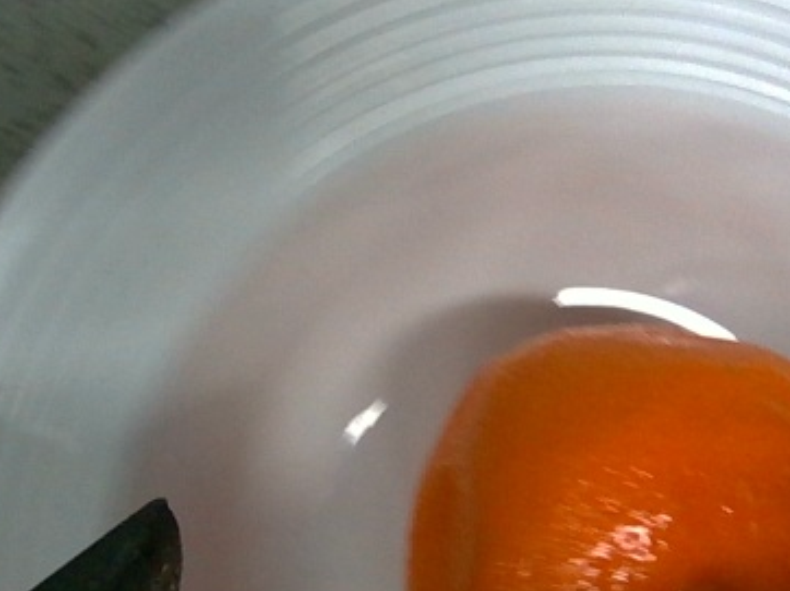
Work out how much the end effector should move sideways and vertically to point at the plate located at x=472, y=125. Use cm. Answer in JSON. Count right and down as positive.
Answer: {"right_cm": -0.7, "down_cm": -3.3}
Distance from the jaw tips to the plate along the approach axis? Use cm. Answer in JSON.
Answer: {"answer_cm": 6.2}
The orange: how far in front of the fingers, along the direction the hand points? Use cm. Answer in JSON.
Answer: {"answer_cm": 0.5}
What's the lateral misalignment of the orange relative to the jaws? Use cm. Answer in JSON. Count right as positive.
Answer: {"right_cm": 1.5}
